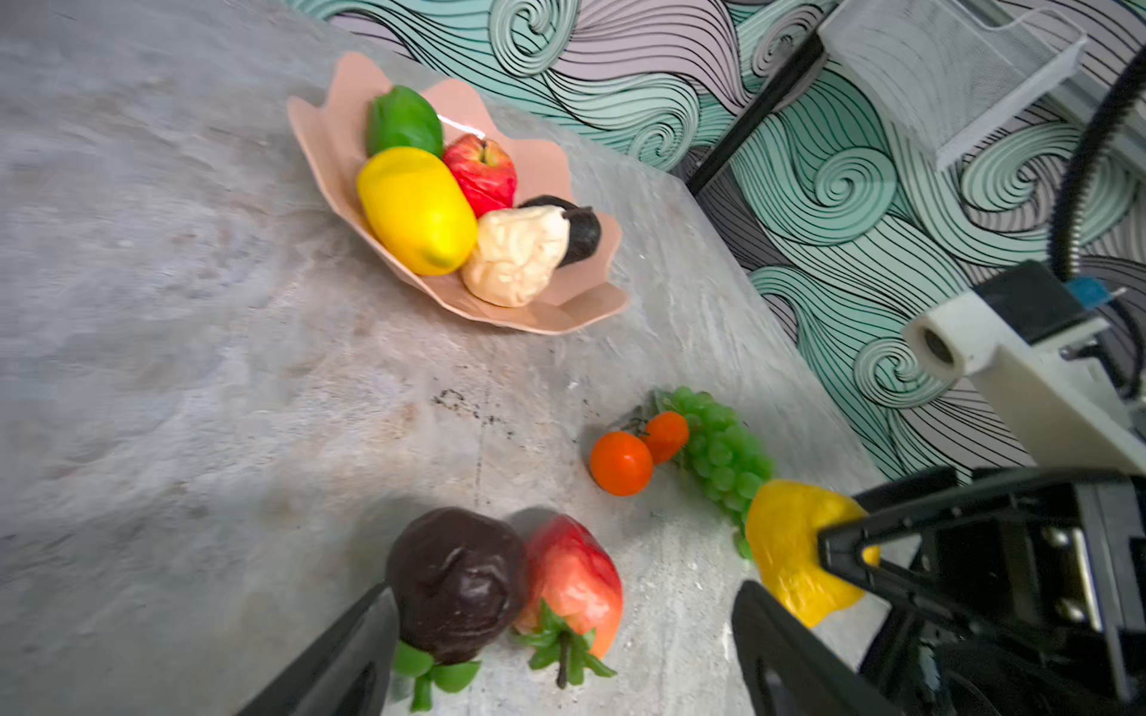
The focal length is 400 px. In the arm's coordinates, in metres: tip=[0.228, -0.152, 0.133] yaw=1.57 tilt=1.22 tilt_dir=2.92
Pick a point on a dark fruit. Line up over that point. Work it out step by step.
Dark fruit: pixel (455, 576)
Where the gripper would land: (438, 649)
Gap right in the picture ~ -0.002 m
Gap up in the picture ~ 0.021 m
Picture right, in the arm's axes = (cos(yaw), sin(yaw)) = (cos(1.57), sin(1.57)) = (0.001, 1.000)
Picture up, in the arm's axes = (-sin(yaw), cos(yaw)) = (-1.000, 0.001)
Move = gap right * picture right + gap up * picture up = -0.002 * (0.001, 1.000) + 0.021 * (-1.000, 0.001) = (-0.021, -0.002) m
New position = tip + move = (0.228, -0.152) + (-0.021, -0.002) = (0.207, -0.154) m
Length of the move = sqrt((-0.021)**2 + (-0.002)**2) = 0.021 m
Lined up before moving (within 0.02 m)? 0.021 >= 0.02, so no
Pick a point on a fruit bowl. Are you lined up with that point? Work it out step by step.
Fruit bowl: pixel (329, 124)
Where the gripper would land: (438, 649)
Gap right in the picture ~ -0.126 m
Gap up in the picture ~ 0.261 m
Picture right, in the arm's axes = (cos(yaw), sin(yaw)) = (cos(1.57), sin(1.57)) = (0.001, 1.000)
Picture up, in the arm's axes = (-sin(yaw), cos(yaw)) = (-1.000, 0.001)
Move = gap right * picture right + gap up * picture up = -0.126 * (0.001, 1.000) + 0.261 * (-1.000, 0.001) = (-0.261, -0.126) m
New position = tip + move = (0.228, -0.152) + (-0.261, -0.126) = (-0.033, -0.278) m
Length of the move = sqrt((-0.261)**2 + (-0.126)**2) = 0.290 m
Lined up (within 0.02 m)? 0.290 >= 0.02, so no
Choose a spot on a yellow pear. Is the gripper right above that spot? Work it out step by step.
Yellow pear: pixel (794, 545)
Where the gripper would land: (438, 649)
Gap right in the picture ~ 0.126 m
Gap up in the picture ~ 0.035 m
Picture right, in the arm's axes = (cos(yaw), sin(yaw)) = (cos(1.57), sin(1.57)) = (0.001, 1.000)
Picture up, in the arm's axes = (-sin(yaw), cos(yaw)) = (-1.000, 0.001)
Move = gap right * picture right + gap up * picture up = 0.126 * (0.001, 1.000) + 0.035 * (-1.000, 0.001) = (-0.035, 0.126) m
New position = tip + move = (0.228, -0.152) + (-0.035, 0.126) = (0.193, -0.026) m
Length of the move = sqrt((-0.035)**2 + 0.126**2) = 0.131 m
Lined up (within 0.02 m)? 0.131 >= 0.02, so no
